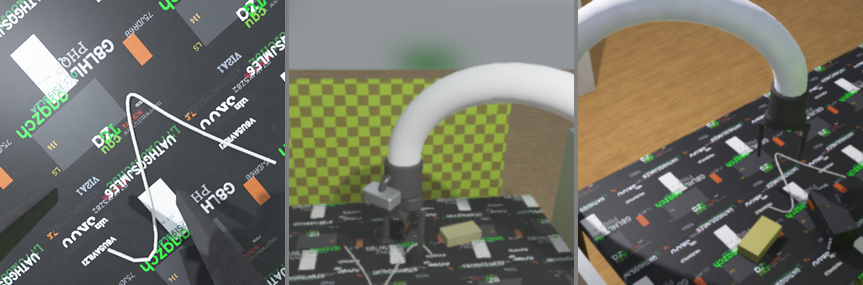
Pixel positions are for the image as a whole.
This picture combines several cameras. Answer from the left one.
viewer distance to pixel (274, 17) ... 17.6 cm
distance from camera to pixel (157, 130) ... 18.3 cm
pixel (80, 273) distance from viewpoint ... 19.2 cm
